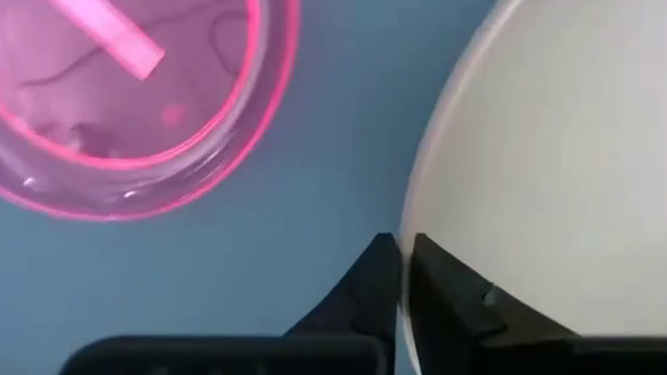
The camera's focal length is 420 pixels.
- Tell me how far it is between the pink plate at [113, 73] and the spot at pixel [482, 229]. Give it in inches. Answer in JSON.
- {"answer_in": 5.7}
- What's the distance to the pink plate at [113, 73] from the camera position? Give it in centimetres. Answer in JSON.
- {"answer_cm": 16.2}
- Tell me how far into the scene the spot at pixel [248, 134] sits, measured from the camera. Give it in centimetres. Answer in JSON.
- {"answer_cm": 15.8}
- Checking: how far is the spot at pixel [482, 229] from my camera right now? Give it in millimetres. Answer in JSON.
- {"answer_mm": 107}
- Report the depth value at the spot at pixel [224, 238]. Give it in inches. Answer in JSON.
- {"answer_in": 6.9}
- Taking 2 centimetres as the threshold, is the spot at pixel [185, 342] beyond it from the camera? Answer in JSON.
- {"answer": true}
